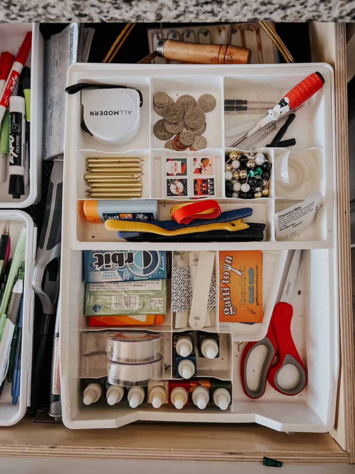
(1) Width of the white storage bin at pixel (276, 254) please. Tell me briefly.
Solution: Approximately 0.309 meters.
(2) How wide is the dry erase marker at pixel (17, 146), so I know how far to open the claw? Tell me briefly.
Solution: Looks like 0.019 meters.
(3) The length of the dry erase marker at pixel (17, 146) is what? Tell me briefly.
Solution: 0.123 meters, roughly.
